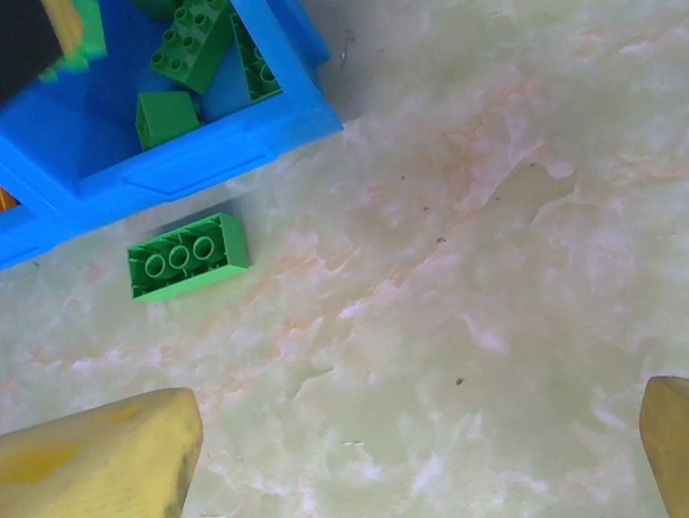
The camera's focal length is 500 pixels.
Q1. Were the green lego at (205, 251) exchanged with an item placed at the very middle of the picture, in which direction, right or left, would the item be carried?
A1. left

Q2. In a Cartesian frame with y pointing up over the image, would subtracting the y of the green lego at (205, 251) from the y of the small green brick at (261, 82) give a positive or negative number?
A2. positive

